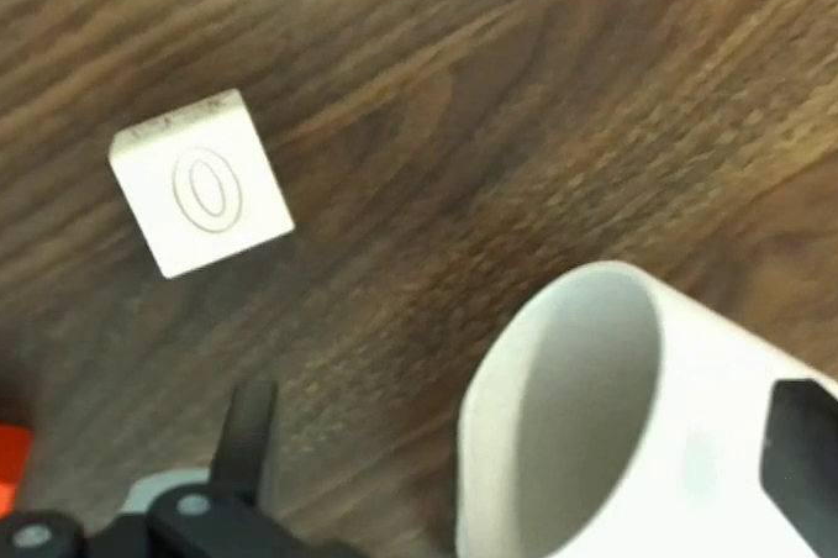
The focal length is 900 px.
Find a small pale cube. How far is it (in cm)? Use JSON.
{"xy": [188, 159], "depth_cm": 20.1}
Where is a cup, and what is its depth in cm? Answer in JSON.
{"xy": [622, 521], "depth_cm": 18.1}
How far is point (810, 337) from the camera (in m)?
0.277
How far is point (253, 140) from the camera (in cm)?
20.3
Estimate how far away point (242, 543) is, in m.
0.108
